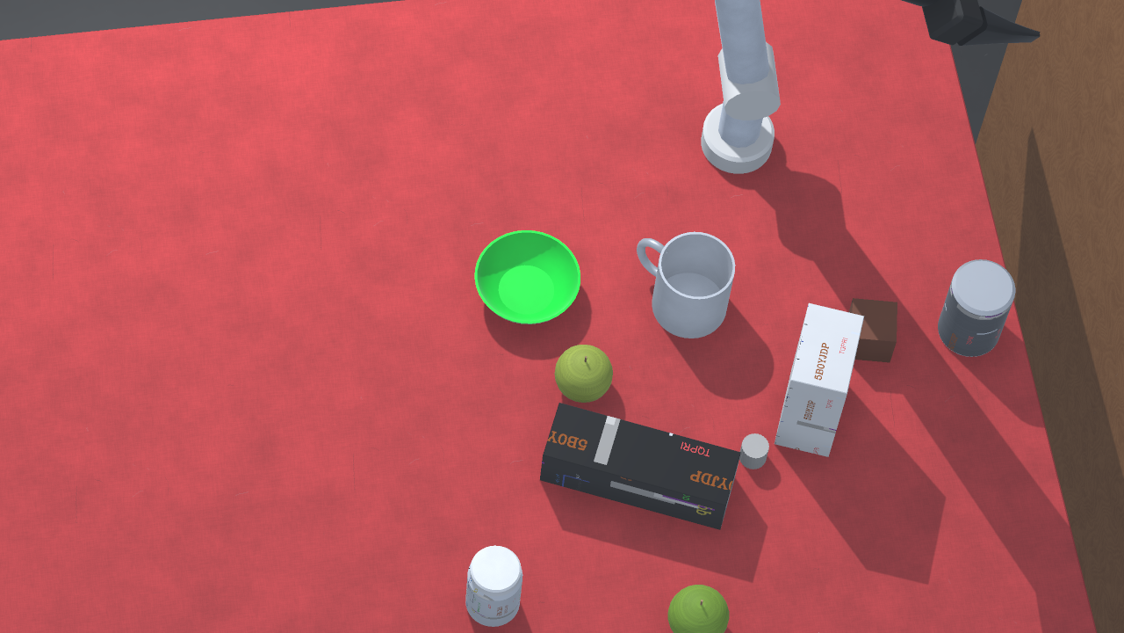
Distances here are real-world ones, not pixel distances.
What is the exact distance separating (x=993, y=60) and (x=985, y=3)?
3.96 inches

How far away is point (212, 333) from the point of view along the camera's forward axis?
3.805 metres

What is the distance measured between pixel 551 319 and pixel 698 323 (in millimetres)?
175

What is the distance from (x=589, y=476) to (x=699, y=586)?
18.2cm

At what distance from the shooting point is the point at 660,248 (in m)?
3.795

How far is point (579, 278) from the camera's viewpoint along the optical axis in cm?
382.5

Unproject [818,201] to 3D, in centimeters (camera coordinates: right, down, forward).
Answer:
(30.9, -13.8, 393.5)

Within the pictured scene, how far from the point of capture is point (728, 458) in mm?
3692

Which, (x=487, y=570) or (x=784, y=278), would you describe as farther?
(x=784, y=278)

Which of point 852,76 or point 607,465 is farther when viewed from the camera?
point 852,76

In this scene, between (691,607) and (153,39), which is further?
(153,39)

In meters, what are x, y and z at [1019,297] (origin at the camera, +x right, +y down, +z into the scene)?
(0.625, -0.026, 4.461)

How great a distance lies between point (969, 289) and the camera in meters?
3.763

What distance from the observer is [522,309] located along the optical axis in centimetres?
383.8

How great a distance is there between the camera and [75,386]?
3762 mm

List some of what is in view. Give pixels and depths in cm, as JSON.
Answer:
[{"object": "block", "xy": [875, 329], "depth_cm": 379.7}, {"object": "box", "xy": [819, 380], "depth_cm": 363.6}]

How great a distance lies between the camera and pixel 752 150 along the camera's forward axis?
3923 millimetres

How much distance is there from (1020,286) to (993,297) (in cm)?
70.2
